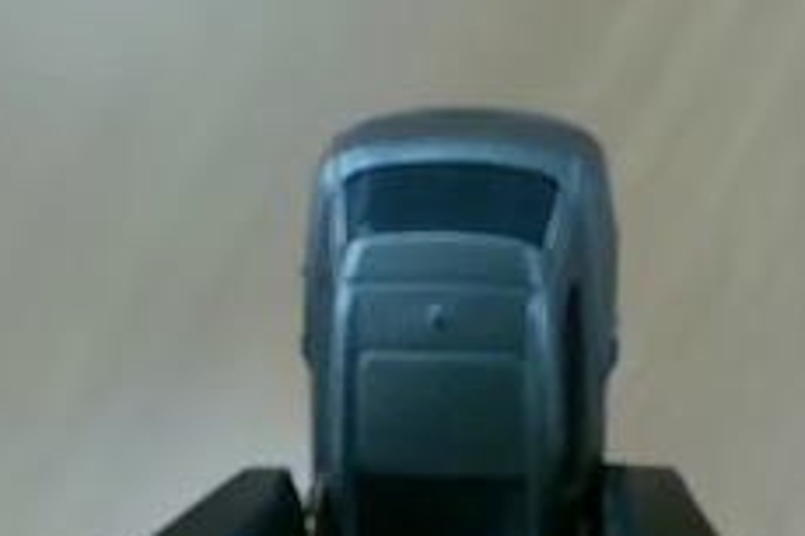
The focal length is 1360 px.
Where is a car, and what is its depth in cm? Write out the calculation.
Location: (463, 222)
Endpoints: (313, 478), (600, 478)
Size in the image = 600 − 313 = 287 px
Actual size ≈ 2.3 cm
Depth = focal length × actual size ÷ size in the image = 1360 × 2.3 ÷ 287 = 10.9 cm
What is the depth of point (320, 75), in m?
0.19
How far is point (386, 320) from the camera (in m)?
0.10
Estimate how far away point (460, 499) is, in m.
0.10
